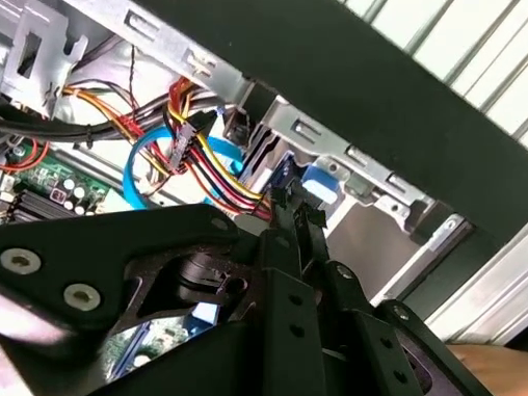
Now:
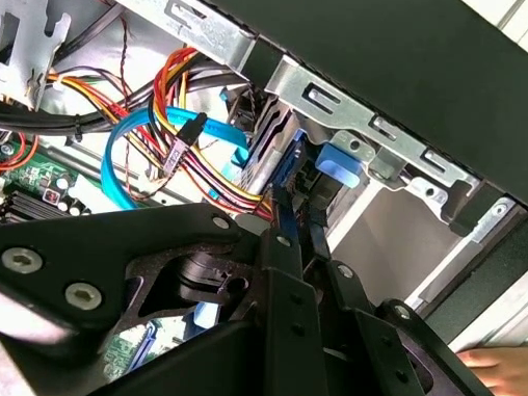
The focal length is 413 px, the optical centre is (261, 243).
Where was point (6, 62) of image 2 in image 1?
[27, 76]
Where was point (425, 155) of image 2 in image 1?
[390, 179]
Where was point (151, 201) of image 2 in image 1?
[150, 202]
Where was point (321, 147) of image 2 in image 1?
[305, 168]
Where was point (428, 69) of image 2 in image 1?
[392, 112]
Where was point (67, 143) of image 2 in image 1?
[74, 147]
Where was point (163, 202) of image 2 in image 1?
[161, 203]
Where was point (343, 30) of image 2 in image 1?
[325, 80]
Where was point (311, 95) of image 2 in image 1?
[298, 128]
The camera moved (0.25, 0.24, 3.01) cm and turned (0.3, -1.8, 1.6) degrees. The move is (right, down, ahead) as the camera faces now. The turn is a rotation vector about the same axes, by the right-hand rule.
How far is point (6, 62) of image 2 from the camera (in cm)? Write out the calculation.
Same point in image 1: (27, 76)
Lens distortion: small
Corrected for the turn = (27, 76) rotated by (-0.3, 1.8, -1.6) degrees = (40, 88)
Shift in x = 40 − 6 = 34 px
Pixels from centre = 40 − 261 = -221 px
Depth = (focal length × move right − pixels from centre × move ahead) ÷ shift = (413 × 0.25 − (-221) × 3.01) ÷ 34 = (103.25 − (-665.21)) ÷ 34 = 768.46 ÷ 34 = 22.6 cm
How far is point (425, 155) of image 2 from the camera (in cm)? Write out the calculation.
Same point in image 1: (390, 179)
Lens distortion: small
Corrected for the turn = (390, 179) rotated by (-0.3, 1.8, -1.6) degrees = (402, 177)
Shift in x = 402 − 425 = -23 px
Pixels from centre = 402 − 261 = 141 px
Depth = (focal length × move right − pixels from centre × move ahead) ÷ shift = (413 × 0.25 − 141 × 3.01) ÷ (-23) = (103.25 − 424.41) ÷ (-23) = -321.16 ÷ (-23) = 14.0 cm
